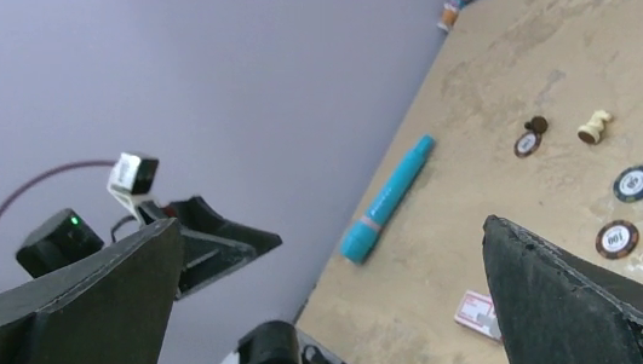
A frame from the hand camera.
Query: what is distance of the spot at pixel (x=405, y=231) to the camera
Give it in centimetres. Roughly is fine. Leave out the unit.
Result: 79
Query: Work out how far the spot at pixel (x=642, y=4) is from the camera's viewpoint. Give it in centimetres. Roughly is fine. Leave out the unit.
Result: 61
Query: what is distance of the spot at pixel (x=292, y=174) to the camera
Give it in centimetres. Roughly is fine. Leave out the unit.
Result: 98
Query: distance from camera to the spot at pixel (x=230, y=3), in centimetres? Roughly is fine. Leave out the unit.
Result: 94
